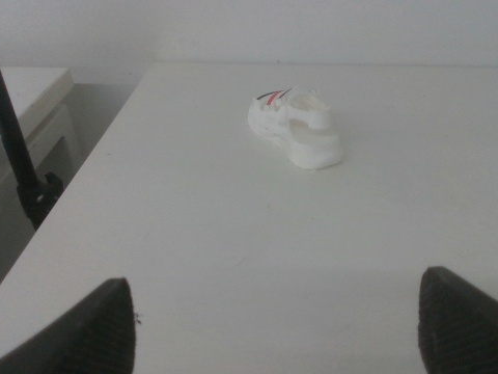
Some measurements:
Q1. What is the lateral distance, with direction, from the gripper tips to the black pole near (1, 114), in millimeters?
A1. Left 241 mm.

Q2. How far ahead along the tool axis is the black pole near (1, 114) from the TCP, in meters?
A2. Roughly 0.323 m.

